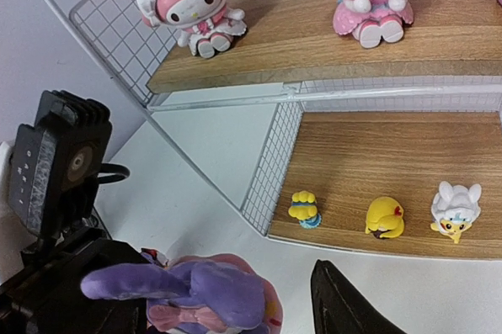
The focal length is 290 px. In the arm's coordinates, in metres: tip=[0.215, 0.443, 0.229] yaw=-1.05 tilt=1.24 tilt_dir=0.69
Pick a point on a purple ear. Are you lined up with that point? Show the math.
Purple ear: at (123, 281)
Spot straight below the gripper: (330, 317)
Gap right in the image: about -0.015 m
Gap up in the image: about -0.009 m, ignoring height (the point only appears above the landing spot because of the viewpoint)
Image right, in the arm's axes = (cos(yaw), sin(yaw)) = (cos(-1.05), sin(-1.05)) = (0.498, -0.867)
Image up, in the arm's axes = (-sin(yaw), cos(yaw)) = (0.867, 0.498)
Move = gap right * image right + gap up * image up = -0.015 * (0.498, -0.867) + (-0.009) * (0.867, 0.498) = (-0.015, 0.009) m
Target = tip + move = (0.215, 0.443) + (-0.015, 0.009) = (0.200, 0.452) m
Length of the move = sqrt((-0.015)^2 + 0.009^2) = 0.017 m
Lined up (within 0.02 m)? 0.017 < 0.02, so yes
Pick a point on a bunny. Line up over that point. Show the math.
Bunny: at (454, 207)
Spot straight below the gripper: (330, 317)
Gap right in the image: about 0.137 m
Gap up in the image: about 0.055 m
Image right, in the arm's axes = (cos(yaw), sin(yaw)) = (cos(-1.05), sin(-1.05)) = (0.498, -0.867)
Image up, in the arm's axes = (-sin(yaw), cos(yaw)) = (0.867, 0.498)
Move = gap right * image right + gap up * image up = 0.137 * (0.498, -0.867) + 0.055 * (0.867, 0.498) = (0.116, -0.091) m
Target = tip + move = (0.215, 0.443) + (0.116, -0.091) = (0.331, 0.352) m
Length of the move = sqrt(0.116^2 + (-0.091)^2) = 0.147 m
Lined up before the move (within 0.02 m)? 0.147 >= 0.02, so no
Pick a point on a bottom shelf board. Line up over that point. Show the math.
Bottom shelf board: at (353, 157)
Spot straight below the gripper: (330, 317)
Gap right in the image: about 0.065 m
Gap up in the image: about 0.180 m
Image right, in the arm's axes = (cos(yaw), sin(yaw)) = (cos(-1.05), sin(-1.05)) = (0.498, -0.867)
Image up, in the arm's axes = (-sin(yaw), cos(yaw)) = (0.867, 0.498)
Move = gap right * image right + gap up * image up = 0.065 * (0.498, -0.867) + 0.180 * (0.867, 0.498) = (0.188, 0.033) m
Target = tip + move = (0.215, 0.443) + (0.188, 0.033) = (0.403, 0.476) m
Length of the move = sqrt(0.188^2 + 0.033^2) = 0.191 m
Lined up before the move (within 0.02 m)? 0.191 >= 0.02, so no
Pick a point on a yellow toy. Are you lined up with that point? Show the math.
Yellow toy: at (385, 224)
Spot straight below the gripper: (330, 317)
Gap right in the image: about 0.072 m
Gap up in the image: about 0.066 m
Image right, in the arm's axes = (cos(yaw), sin(yaw)) = (cos(-1.05), sin(-1.05)) = (0.498, -0.867)
Image up, in the arm's axes = (-sin(yaw), cos(yaw)) = (0.867, 0.498)
Move = gap right * image right + gap up * image up = 0.072 * (0.498, -0.867) + 0.066 * (0.867, 0.498) = (0.093, -0.030) m
Target = tip + move = (0.215, 0.443) + (0.093, -0.030) = (0.308, 0.413) m
Length of the move = sqrt(0.093^2 + (-0.030)^2) = 0.098 m
Lined up (within 0.02 m)? 0.098 >= 0.02, so no
